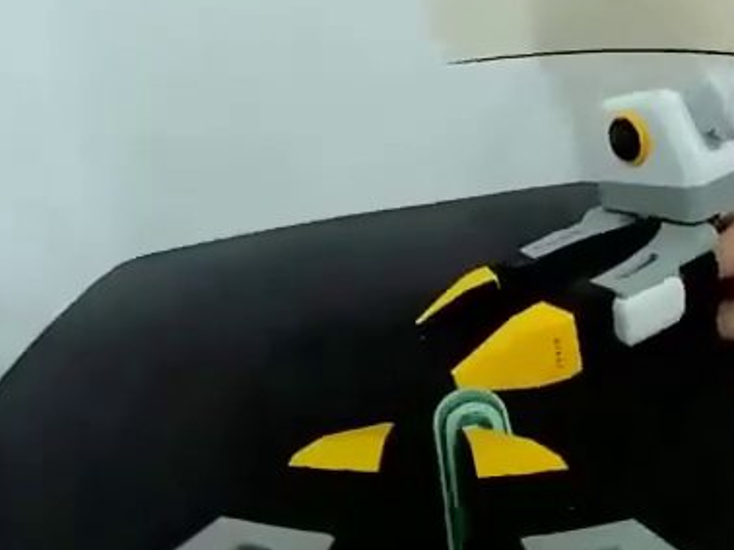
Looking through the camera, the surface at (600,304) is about 133 mm away.
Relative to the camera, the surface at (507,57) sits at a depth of 363 mm.
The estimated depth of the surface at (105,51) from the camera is 400 mm.
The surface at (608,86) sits 357 mm from the camera.
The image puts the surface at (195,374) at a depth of 276 mm.
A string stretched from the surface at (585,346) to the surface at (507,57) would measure 345 mm.
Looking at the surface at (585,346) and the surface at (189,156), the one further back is the surface at (189,156).
